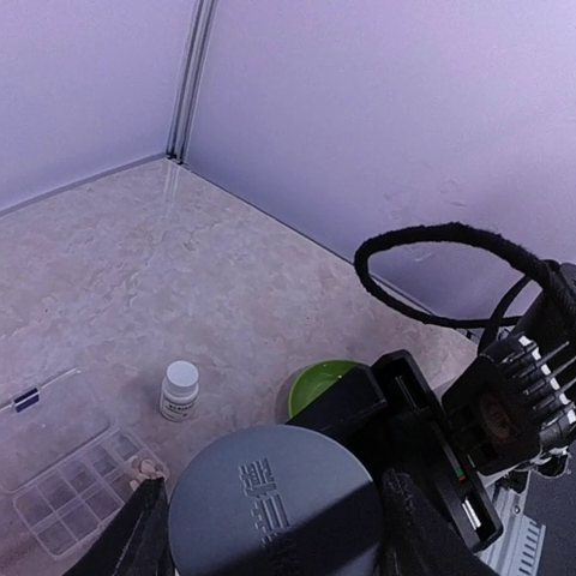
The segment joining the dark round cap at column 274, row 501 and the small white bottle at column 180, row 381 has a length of 28.9 cm.
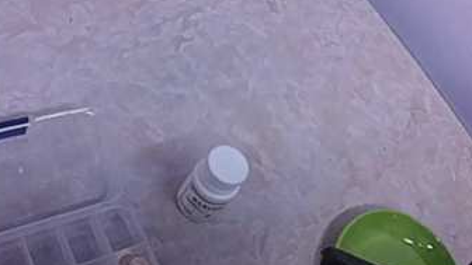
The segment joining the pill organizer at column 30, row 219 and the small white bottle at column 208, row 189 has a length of 12.1 cm.
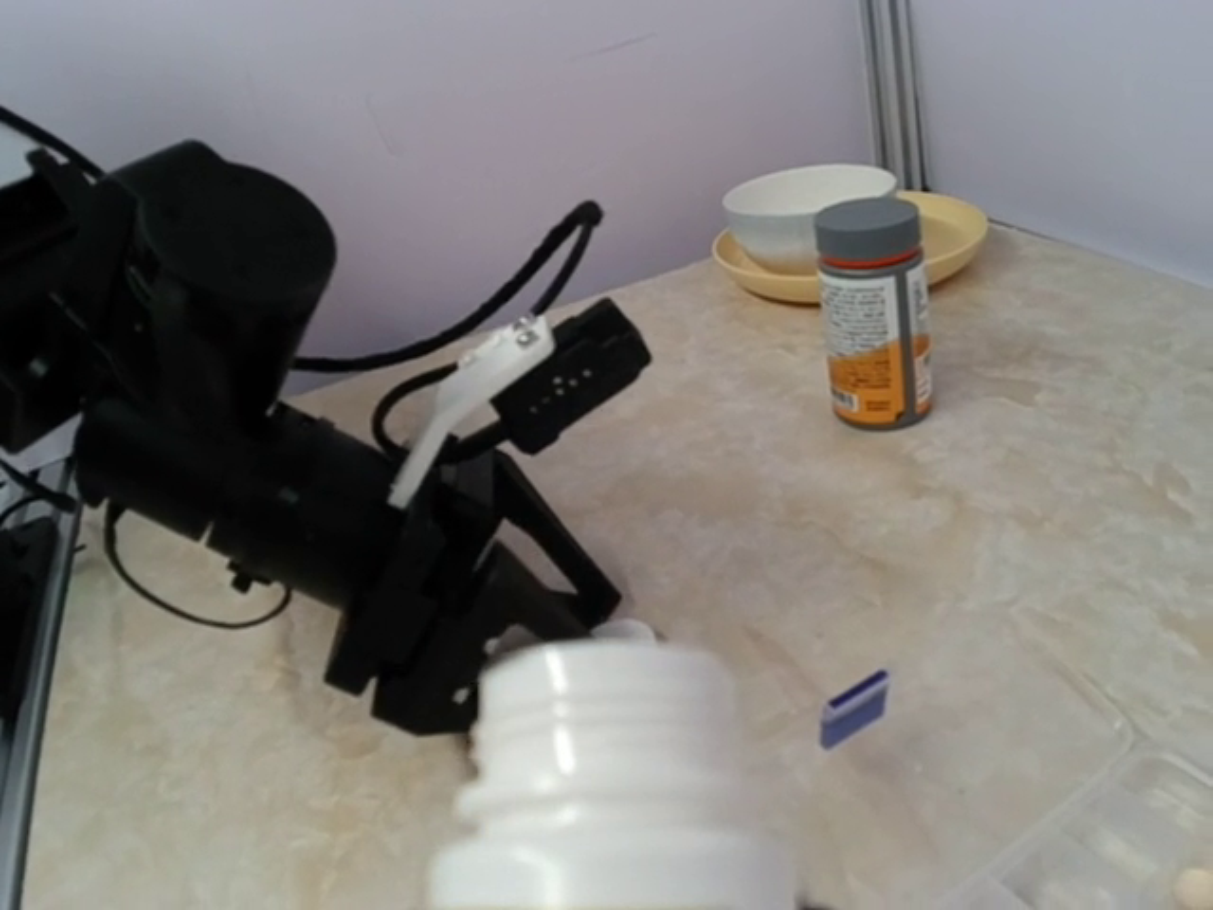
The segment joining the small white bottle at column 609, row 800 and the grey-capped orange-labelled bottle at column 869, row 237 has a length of 39.9 cm.
